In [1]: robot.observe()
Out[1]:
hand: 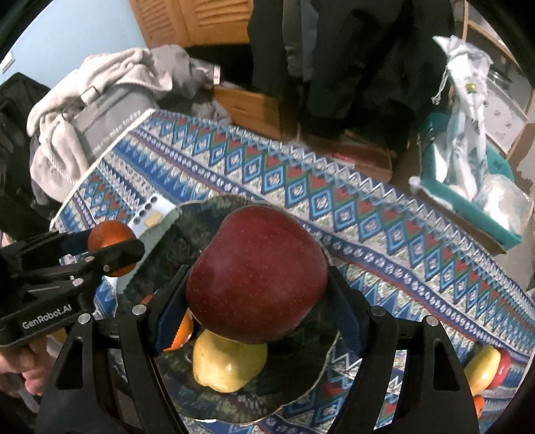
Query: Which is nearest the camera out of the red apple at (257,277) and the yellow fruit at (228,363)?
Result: The red apple.
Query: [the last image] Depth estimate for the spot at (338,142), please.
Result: 24.9 inches.
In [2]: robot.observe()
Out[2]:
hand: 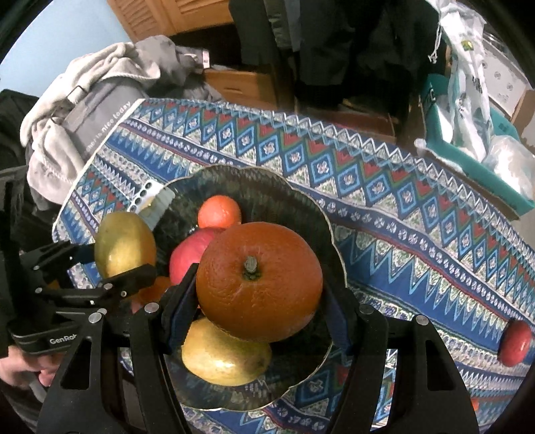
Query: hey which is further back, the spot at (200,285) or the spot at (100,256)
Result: The spot at (100,256).
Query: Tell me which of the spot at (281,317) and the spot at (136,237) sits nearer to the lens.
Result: The spot at (281,317).
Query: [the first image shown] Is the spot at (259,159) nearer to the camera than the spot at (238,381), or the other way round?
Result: The spot at (238,381).
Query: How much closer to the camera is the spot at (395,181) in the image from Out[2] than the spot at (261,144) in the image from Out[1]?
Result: 4.3 inches.
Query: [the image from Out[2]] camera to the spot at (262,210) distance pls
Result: 9.0 inches.
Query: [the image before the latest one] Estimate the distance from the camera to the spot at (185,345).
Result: 7.6 inches.
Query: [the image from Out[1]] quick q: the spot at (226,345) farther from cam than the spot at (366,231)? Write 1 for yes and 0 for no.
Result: 0
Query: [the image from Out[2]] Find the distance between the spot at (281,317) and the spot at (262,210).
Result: 6.3 inches.
